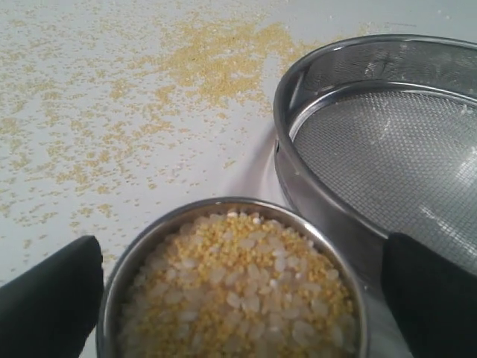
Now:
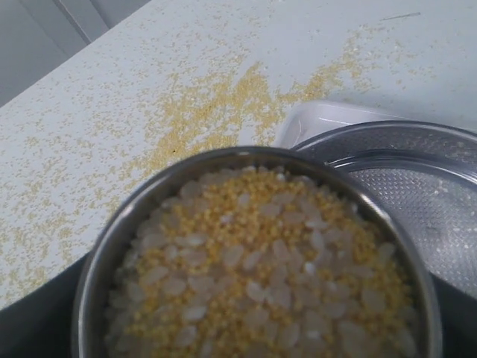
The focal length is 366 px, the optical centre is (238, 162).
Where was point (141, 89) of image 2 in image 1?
[158, 14]
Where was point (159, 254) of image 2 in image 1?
moved
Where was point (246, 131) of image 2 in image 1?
[271, 60]
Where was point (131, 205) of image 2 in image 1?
moved
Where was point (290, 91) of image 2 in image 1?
[312, 44]
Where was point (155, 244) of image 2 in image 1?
moved
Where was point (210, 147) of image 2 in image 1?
[234, 63]
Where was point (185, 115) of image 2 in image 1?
[207, 39]
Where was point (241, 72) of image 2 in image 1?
[264, 24]
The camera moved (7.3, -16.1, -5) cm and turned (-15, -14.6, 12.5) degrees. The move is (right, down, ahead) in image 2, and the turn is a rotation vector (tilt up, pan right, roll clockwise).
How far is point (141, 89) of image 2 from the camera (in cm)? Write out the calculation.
Match in image 1: (158, 14)
Lens distortion: small
Without the rotation = (158, 14) rotated by (15, 14.6, -12.5) degrees = (203, -91)
Shift in y = -91 - 89 = -180 px
Pixels from centre = -91 - 162 = -253 px
Depth = (focal length * move down - pixels from centre * move ahead) / shift = (366 * (-16.1) - (-253) * (-5)) / (-180) = (-5892.6 - 1265) / (-180) = -7157.6 / (-180) = 39.8 cm
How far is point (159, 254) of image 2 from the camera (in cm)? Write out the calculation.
Match in image 1: it moved, so can't triangulate
Depth by eye ~ 8.0 cm
